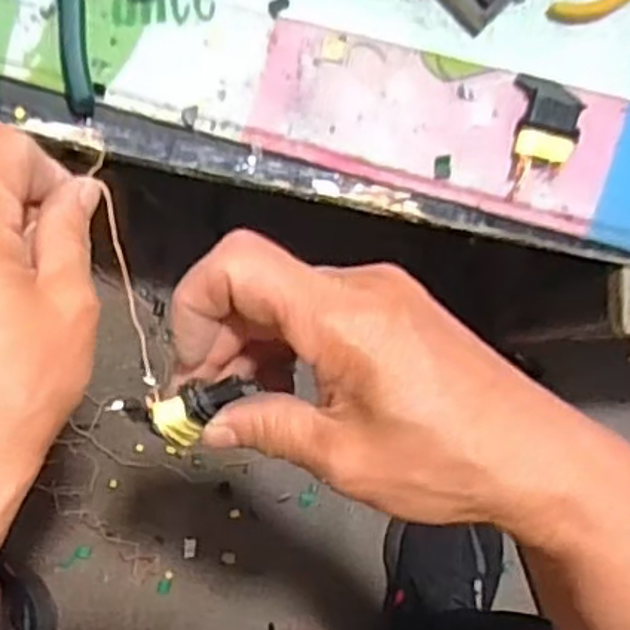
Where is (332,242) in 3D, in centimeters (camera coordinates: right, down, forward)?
(1.1, -6.0, 79.0)

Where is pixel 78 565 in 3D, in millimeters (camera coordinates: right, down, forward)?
(-219, 232, 726)

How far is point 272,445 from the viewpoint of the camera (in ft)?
0.926

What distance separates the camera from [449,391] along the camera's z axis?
257 millimetres

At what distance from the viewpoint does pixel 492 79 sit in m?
0.524

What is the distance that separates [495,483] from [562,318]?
1.613 feet

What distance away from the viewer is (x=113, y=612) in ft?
2.388

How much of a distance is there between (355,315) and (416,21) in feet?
1.025

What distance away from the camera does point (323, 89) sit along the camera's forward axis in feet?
1.676

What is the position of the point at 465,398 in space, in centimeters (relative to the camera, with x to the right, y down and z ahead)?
(4.3, 2.6, 25.7)

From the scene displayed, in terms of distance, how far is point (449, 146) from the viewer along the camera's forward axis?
51.6 centimetres

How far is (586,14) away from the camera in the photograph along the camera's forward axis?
530mm

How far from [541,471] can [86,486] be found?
0.557 metres

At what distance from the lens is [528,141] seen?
517 mm

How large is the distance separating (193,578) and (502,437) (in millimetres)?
552

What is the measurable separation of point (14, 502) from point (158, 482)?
488 mm

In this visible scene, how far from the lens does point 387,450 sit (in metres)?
0.258
